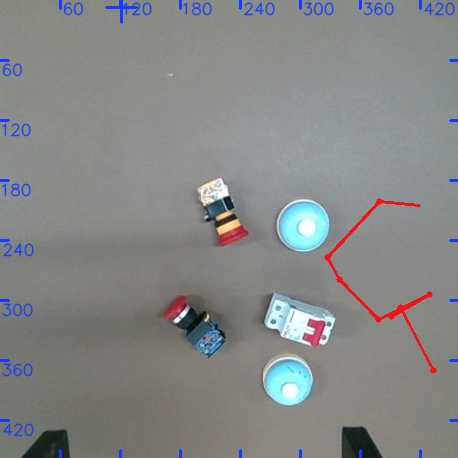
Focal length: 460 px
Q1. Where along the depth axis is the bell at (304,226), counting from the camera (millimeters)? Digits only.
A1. 538

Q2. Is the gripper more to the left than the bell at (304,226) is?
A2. yes

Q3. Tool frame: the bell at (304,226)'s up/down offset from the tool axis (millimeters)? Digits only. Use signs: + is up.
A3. 64

